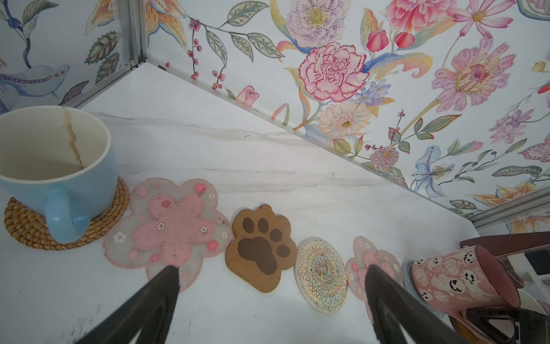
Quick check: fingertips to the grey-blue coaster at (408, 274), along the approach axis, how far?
~20.2 centimetres

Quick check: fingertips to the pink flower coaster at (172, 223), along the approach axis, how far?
~15.3 centimetres

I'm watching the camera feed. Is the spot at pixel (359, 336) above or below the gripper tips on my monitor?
below

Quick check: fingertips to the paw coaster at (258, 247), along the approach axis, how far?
~15.7 centimetres

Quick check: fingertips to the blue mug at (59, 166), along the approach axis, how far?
~14.5 centimetres

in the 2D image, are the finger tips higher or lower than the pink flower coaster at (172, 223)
lower

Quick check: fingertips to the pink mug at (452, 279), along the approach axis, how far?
~15.0 centimetres

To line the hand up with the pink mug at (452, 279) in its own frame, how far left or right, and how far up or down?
31.2 centimetres right / 22.2 centimetres down

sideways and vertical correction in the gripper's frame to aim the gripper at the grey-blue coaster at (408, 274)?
28.9 centimetres right / 27.9 centimetres down

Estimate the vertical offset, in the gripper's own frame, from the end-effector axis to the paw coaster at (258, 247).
15.3 centimetres down

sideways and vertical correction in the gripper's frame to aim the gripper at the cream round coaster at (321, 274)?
8.6 centimetres right / 20.6 centimetres down

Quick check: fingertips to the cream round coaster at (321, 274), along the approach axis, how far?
~15.1 centimetres

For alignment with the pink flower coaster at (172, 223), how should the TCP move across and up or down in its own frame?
13.9 centimetres left / 10.2 centimetres down

